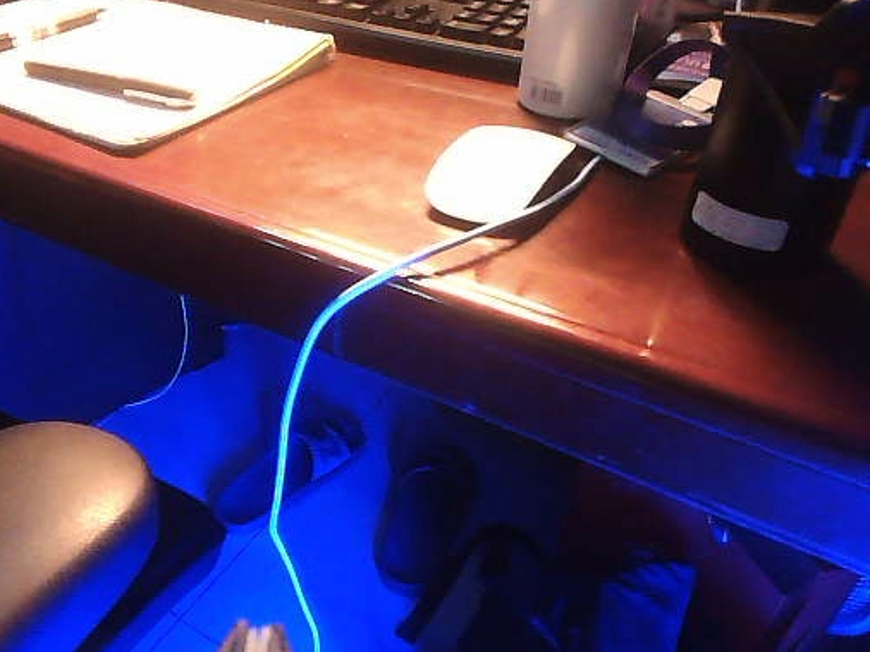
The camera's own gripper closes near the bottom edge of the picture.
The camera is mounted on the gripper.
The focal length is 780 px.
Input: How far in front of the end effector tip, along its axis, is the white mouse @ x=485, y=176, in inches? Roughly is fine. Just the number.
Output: 14
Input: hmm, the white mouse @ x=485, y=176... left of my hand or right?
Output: right
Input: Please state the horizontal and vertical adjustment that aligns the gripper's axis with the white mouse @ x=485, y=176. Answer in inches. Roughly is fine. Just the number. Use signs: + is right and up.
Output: (3, -2)
